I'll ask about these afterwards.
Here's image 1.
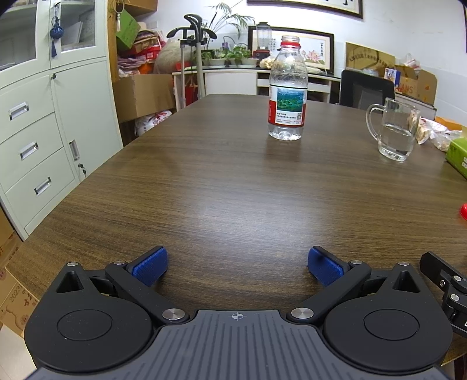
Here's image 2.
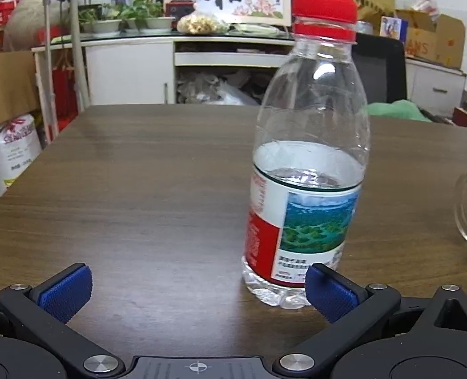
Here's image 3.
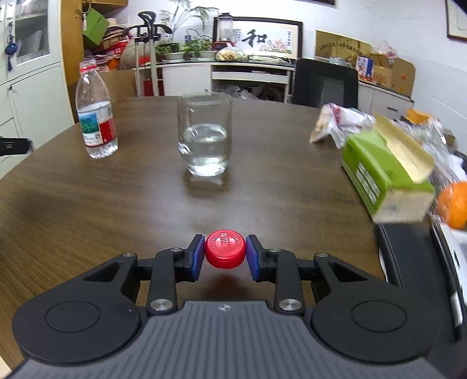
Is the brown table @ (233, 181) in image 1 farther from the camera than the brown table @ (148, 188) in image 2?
No
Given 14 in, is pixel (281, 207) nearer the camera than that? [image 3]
Yes
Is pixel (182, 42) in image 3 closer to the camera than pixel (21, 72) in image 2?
No
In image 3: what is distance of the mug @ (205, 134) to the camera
Roughly 9.3 in
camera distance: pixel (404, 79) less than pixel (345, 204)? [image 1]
No
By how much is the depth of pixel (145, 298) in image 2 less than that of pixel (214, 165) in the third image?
3.1 in
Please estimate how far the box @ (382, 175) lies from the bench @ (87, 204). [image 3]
Roughly 13.4 in
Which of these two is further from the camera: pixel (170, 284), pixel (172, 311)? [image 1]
Pixel (170, 284)
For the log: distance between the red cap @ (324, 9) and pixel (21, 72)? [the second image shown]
Roughly 60.5 in
